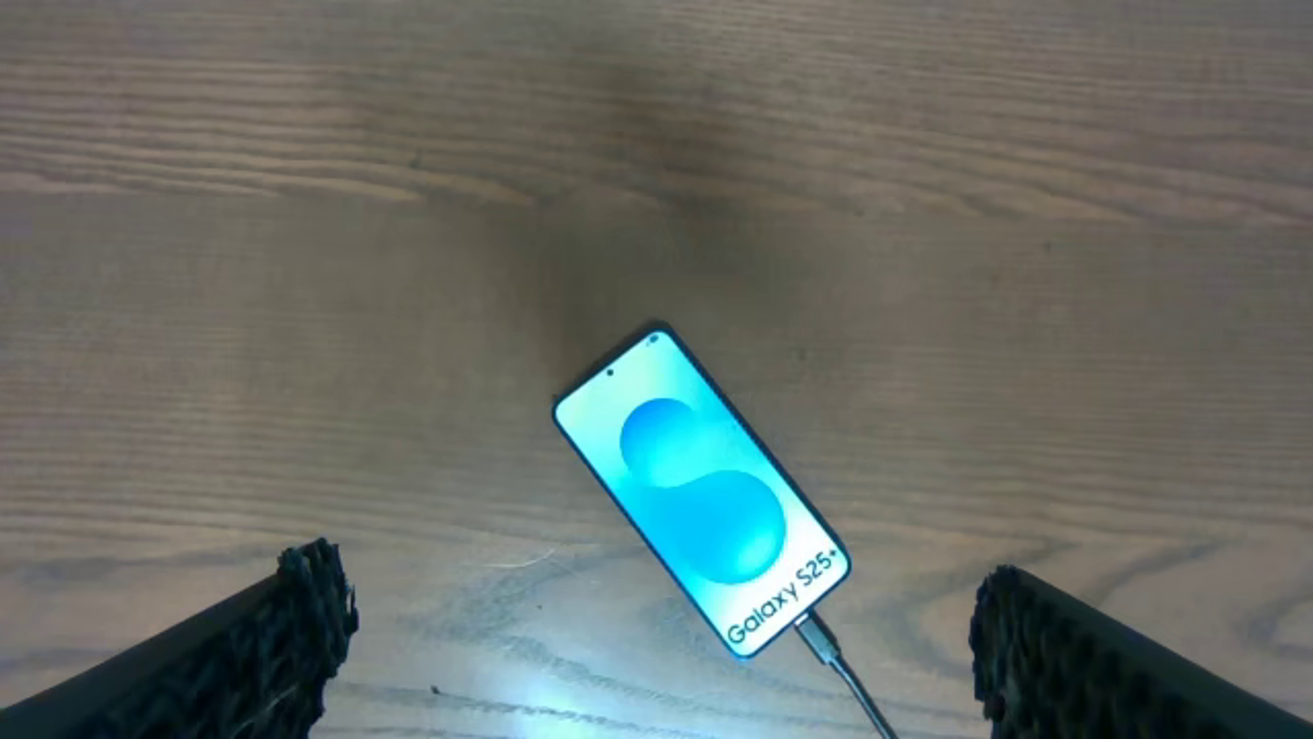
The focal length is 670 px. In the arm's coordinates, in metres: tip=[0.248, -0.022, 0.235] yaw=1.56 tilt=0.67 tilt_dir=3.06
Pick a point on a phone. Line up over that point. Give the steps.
Phone: pixel (745, 545)
Where the gripper would land: (630, 539)
Error right in the picture ≈ 0.056 m
Error up in the picture ≈ -0.001 m
Picture right, in the arm's axes = (cos(yaw), sin(yaw)) = (cos(1.56), sin(1.56)) = (0.011, 1.000)
Picture up, in the arm's axes = (-sin(yaw), cos(yaw)) = (-1.000, 0.011)
Move = error right × picture right + error up × picture up = 0.056 × (0.011, 1.000) + (-0.001) × (-1.000, 0.011) = (0.002, 0.056) m
New position = tip + move = (0.248, -0.022) + (0.002, 0.056) = (0.250, 0.034) m
Length of the move = √(0.002² + 0.056²) = 0.056 m
Lined up already (within 0.02 m)? 0.056 ≥ 0.02, so no
